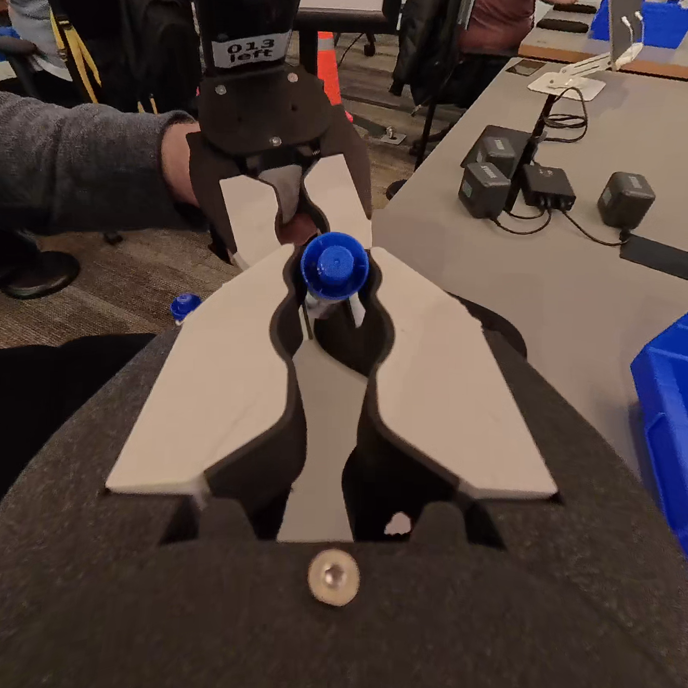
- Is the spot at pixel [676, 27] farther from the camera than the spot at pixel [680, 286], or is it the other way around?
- The spot at pixel [676, 27], by depth.
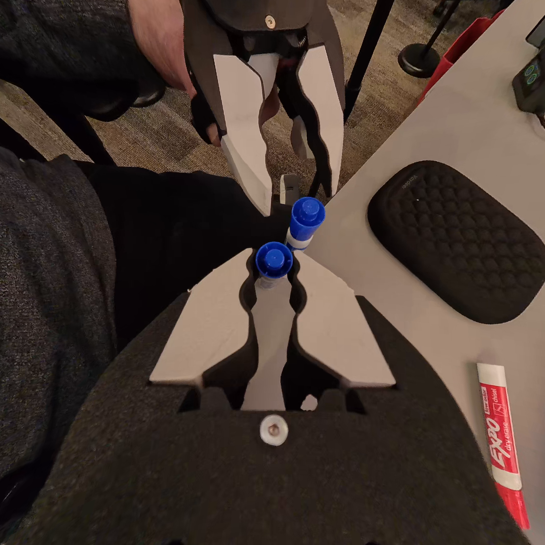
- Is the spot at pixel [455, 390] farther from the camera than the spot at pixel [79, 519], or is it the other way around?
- The spot at pixel [455, 390], by depth.
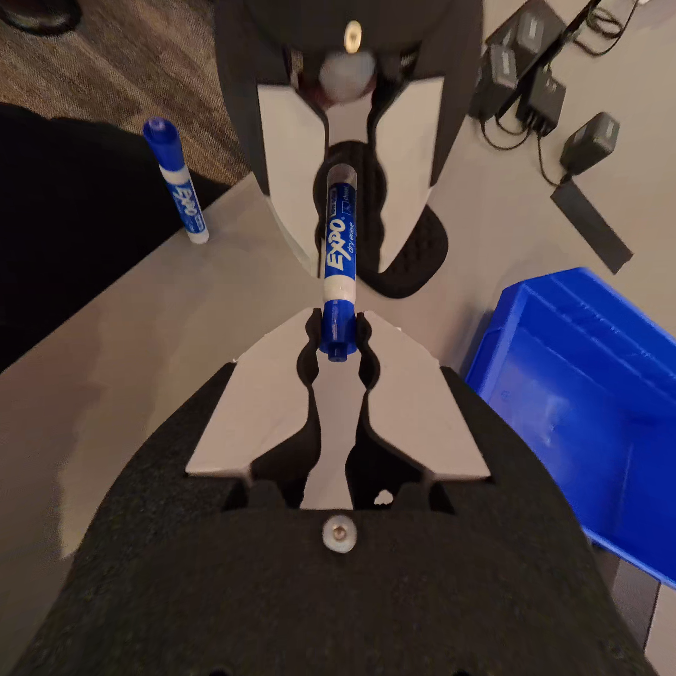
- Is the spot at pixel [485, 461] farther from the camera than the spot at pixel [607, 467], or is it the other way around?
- The spot at pixel [607, 467], by depth.
